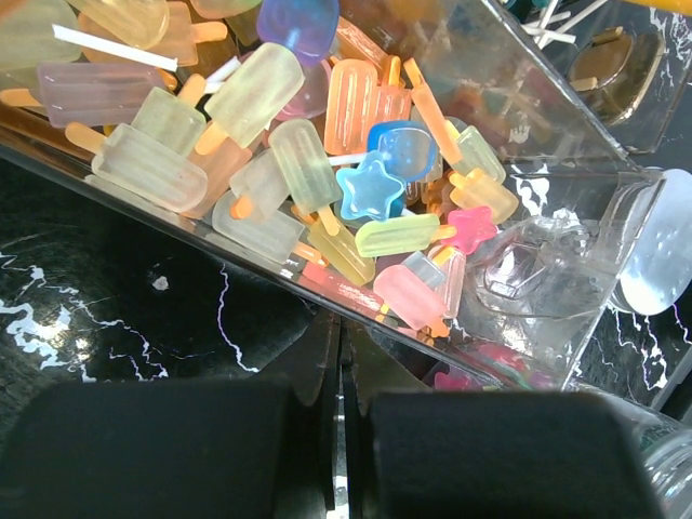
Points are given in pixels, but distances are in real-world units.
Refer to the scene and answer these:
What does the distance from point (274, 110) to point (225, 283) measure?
5.9 centimetres

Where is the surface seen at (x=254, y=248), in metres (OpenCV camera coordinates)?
(-0.027, -0.005, 0.125)

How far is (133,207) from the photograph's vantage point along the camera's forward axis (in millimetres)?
102

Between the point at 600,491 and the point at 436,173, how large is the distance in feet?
0.414

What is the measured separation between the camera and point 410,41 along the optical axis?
4.96 inches

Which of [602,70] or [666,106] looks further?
[666,106]

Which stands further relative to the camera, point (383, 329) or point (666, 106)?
point (666, 106)

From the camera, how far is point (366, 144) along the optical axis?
0.127m

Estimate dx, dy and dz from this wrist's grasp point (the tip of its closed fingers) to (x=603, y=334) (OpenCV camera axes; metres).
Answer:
(0.154, 0.023, 0.098)

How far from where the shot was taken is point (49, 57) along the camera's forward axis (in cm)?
9.7

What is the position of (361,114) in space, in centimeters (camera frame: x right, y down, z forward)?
(0.4, -4.5, 12.6)

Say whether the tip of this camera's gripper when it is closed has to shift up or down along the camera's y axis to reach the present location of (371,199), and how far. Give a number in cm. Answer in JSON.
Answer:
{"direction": "up", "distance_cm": 3.9}

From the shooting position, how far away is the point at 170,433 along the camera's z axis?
32 mm

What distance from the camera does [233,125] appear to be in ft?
0.371

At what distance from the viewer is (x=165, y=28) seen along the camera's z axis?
0.343 feet

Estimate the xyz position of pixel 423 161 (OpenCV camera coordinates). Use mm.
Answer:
(24, -32, 133)

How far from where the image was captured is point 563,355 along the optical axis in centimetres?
12.3

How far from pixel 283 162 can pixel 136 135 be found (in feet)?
0.125

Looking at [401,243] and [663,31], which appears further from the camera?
[663,31]

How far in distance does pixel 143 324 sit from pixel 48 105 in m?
0.067

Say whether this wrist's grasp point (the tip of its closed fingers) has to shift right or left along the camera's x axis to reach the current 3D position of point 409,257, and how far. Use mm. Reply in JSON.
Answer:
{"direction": "right", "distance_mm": 23}

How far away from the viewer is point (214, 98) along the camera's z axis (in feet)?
0.361

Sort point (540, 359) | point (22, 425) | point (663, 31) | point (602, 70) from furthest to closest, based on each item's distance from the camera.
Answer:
1. point (663, 31)
2. point (602, 70)
3. point (540, 359)
4. point (22, 425)

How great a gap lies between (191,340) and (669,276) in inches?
10.42

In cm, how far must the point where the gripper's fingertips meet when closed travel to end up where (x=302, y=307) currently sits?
1.7

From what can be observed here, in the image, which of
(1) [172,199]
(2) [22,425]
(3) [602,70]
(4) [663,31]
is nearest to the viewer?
(2) [22,425]
